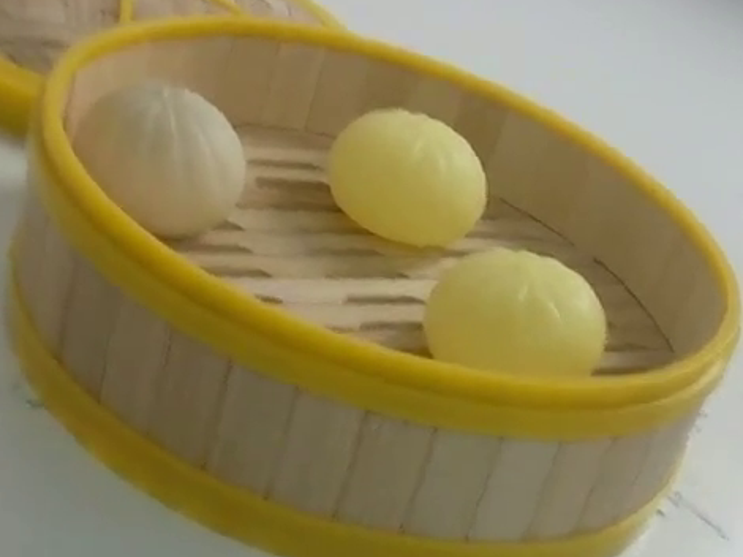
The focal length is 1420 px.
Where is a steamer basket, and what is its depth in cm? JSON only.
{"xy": [230, 366], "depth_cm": 36.3}
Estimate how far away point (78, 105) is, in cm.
42.9
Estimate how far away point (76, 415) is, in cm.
39.5
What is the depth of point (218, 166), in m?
0.441
